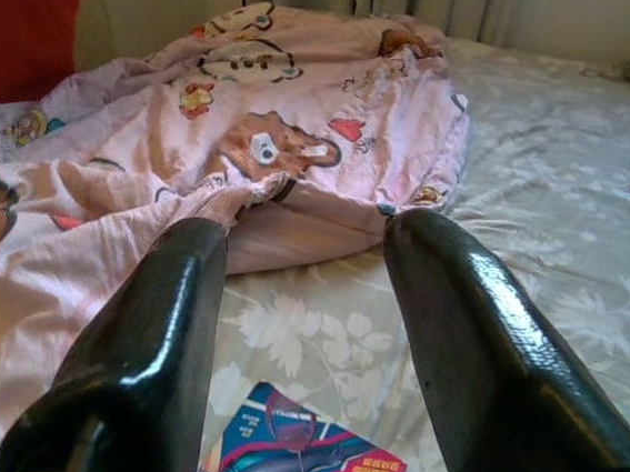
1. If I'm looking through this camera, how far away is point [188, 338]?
Approx. 6.2 centimeters.
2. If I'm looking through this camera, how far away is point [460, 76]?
Approx. 104.3 centimeters.
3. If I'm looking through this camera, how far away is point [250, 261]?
Approx. 51.6 centimeters.
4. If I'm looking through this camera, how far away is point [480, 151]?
Approx. 79.6 centimeters.
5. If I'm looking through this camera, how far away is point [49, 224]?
Approx. 46.5 centimeters.
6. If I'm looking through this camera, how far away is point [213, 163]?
Approx. 63.5 centimeters.
